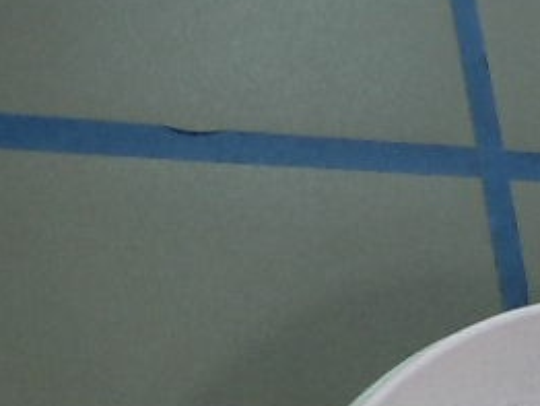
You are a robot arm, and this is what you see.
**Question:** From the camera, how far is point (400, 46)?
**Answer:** Depth: 0.307 metres.

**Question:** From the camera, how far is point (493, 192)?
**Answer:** Depth: 0.295 metres.

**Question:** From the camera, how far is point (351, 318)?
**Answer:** Depth: 0.266 metres.

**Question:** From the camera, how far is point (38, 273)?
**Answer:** Depth: 0.242 metres.

